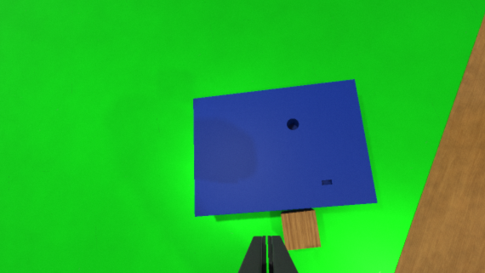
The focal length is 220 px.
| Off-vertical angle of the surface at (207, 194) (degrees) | 90 |
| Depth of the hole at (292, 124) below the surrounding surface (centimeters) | 2.3 |
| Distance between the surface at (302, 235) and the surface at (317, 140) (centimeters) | 11.2 |
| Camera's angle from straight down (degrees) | 19 |
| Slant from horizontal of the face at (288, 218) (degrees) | 0 |
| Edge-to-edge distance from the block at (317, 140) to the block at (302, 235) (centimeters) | 0.4 |
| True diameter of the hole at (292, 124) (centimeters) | 1.5 |
